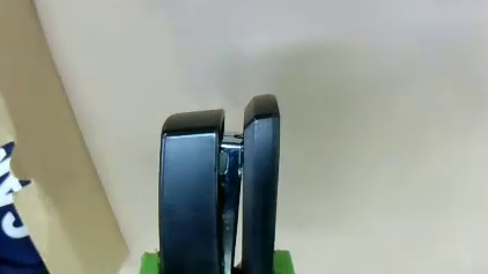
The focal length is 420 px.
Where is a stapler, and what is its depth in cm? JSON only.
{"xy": [217, 226], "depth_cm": 11.9}
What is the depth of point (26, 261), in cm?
29.4
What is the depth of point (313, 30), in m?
0.220
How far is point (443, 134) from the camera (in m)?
0.224
